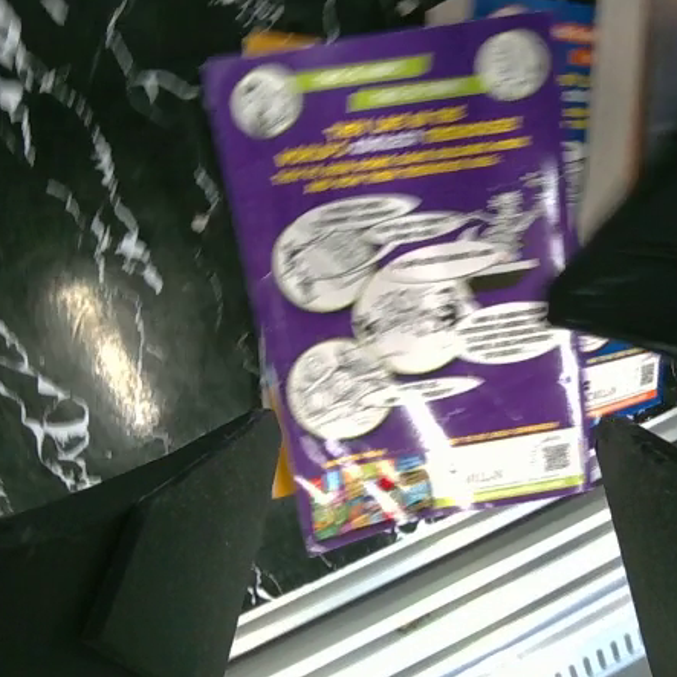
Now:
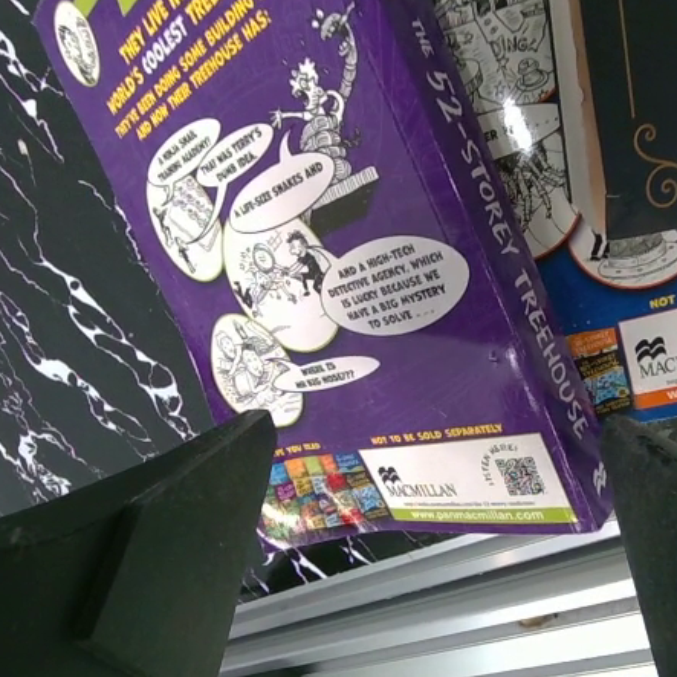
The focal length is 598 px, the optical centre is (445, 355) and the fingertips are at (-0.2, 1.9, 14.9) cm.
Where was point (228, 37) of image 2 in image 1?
[454, 159]
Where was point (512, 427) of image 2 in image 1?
[563, 423]
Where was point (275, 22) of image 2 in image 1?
[498, 166]
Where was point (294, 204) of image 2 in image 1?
[455, 270]
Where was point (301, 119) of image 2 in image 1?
[486, 223]
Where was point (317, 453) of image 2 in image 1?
[380, 458]
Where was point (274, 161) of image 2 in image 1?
[450, 240]
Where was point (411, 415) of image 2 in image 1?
[489, 420]
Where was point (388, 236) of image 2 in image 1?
[526, 301]
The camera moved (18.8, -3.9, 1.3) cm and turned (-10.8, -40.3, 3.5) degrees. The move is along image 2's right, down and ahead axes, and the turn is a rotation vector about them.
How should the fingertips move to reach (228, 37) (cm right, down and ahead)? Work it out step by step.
Same point in image 1: (454, 159)
Lens distortion: small
Corrected for the turn = (454, 159) rotated by (10.8, 40.3, -3.5) degrees = (975, -93)
Parallax in x = 975 - 228 = 747 px
Pixels from centre = 975 - 445 = 530 px
Depth = (focal length * move right - pixels from centre * move ahead) / parallax = (598 * 18.8 - 530 * 1.3) / 747 = (11242.4 - 689) / 747 = 10553.4 / 747 = 14.1 cm
Right of the camera = (x - centre x) * depth / focal length = (228 - 445) * 14.1 / 598 = -5.1 cm
Down from the camera = (y - centre y) * depth / focal length = (37 - 355) * 14.1 / 598 = -7.5 cm
From the fingertips = (right, down, depth) - fingertips = (-5.1, -7.5, 14.1) - (-0.2, 1.9, 14.9) = (-4.9, -9.4, -0.8) cm
Between the fingers? no
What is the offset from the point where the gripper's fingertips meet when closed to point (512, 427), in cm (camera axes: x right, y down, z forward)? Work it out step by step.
Same point in image 1: (563, 423)
Lens distortion: small
Corrected for the turn = (563, 423) rotated by (10.8, 40.3, -3.5) degrees = (1198, 280)
Parallax in x = 1198 - 512 = 686 px
Pixels from centre = 1198 - 445 = 753 px
Depth = (focal length * move right - pixels from centre * move ahead) / parallax = (598 * 18.8 - 753 * 1.3) / 686 = (11242.4 - 978.9) / 686 = 10263.5 / 686 = 15.0 cm
Right of the camera = (x - centre x) * depth / focal length = (512 - 445) * 15.0 / 598 = 1.7 cm
Down from the camera = (y - centre y) * depth / focal length = (427 - 355) * 15.0 / 598 = 1.8 cm
From the fingertips = (right, down, depth) - fingertips = (1.7, 1.8, 15.0) - (-0.2, 1.9, 14.9) = (1.9, -0.1, 0.1) cm
Between the fingers? yes
